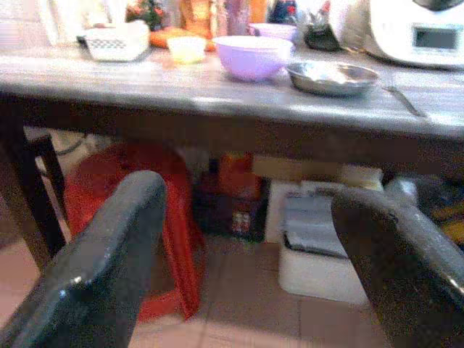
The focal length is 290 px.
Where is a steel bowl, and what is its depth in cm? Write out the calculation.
Pixel: (342, 83)
Edge pixels: (290, 75), (375, 82)
Apparent size = √((375 − 290)² + (82 − 75)²) = 85 px
Actual size ≈ 12.8 cm
Depth = focal length × actual size / apparent size = 290 × 12.8 / 85 = 43.7 cm
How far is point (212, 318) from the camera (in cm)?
89.1
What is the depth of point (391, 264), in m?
0.071
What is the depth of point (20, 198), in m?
0.653
